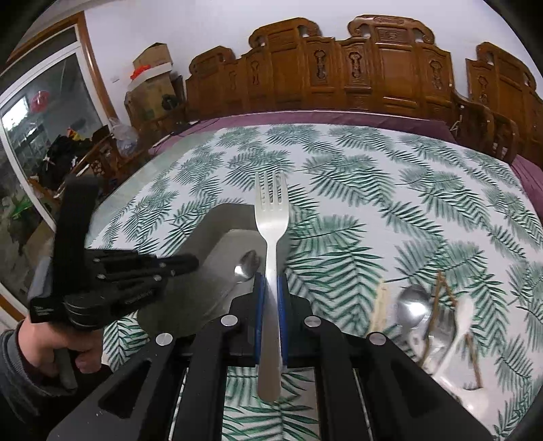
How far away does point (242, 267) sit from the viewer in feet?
0.866

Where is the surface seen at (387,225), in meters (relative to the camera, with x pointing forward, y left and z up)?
(0.273, -0.172, 0.005)

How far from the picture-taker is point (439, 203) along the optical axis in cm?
27.5

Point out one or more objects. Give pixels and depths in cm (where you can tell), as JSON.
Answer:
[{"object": "steel fork", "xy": [272, 217], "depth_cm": 15.3}, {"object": "window", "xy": [41, 112]}, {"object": "white ceramic spoon", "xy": [463, 315]}]

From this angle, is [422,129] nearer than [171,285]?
No

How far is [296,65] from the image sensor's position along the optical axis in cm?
103.5

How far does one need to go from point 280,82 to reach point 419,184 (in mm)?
1251

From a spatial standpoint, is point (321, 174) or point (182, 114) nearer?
point (321, 174)

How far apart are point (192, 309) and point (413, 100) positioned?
1.326 metres

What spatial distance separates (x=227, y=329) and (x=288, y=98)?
4.752ft

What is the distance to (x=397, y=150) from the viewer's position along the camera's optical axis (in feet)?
1.357

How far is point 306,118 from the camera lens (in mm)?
1015

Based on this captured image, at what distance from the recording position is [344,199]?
1.094 feet

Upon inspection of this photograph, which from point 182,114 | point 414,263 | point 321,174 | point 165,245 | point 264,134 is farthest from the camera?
point 182,114

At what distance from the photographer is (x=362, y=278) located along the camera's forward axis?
0.229 m

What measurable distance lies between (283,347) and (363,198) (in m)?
0.312

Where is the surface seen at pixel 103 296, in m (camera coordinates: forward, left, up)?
(0.102, 0.112, -0.045)

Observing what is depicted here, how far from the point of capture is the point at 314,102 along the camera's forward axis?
1.123m
